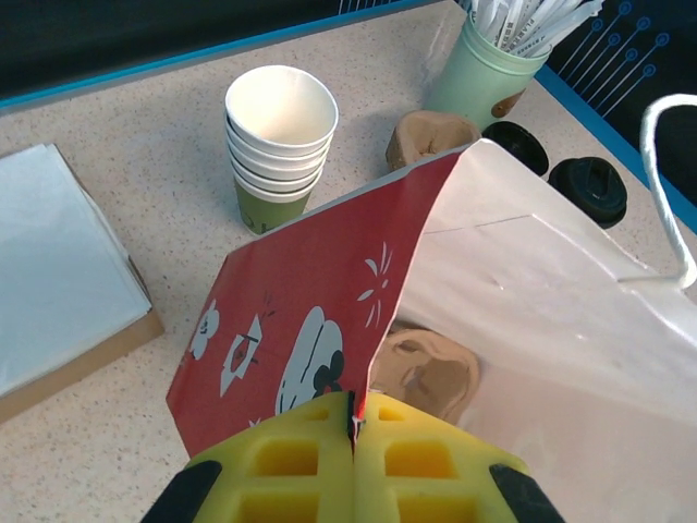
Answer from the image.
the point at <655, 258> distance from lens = 588 mm.
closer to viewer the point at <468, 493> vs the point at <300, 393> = The point at <468, 493>.
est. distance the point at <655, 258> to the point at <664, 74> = 283 mm.
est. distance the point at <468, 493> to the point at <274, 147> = 296 mm.
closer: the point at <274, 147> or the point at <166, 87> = The point at <274, 147>.
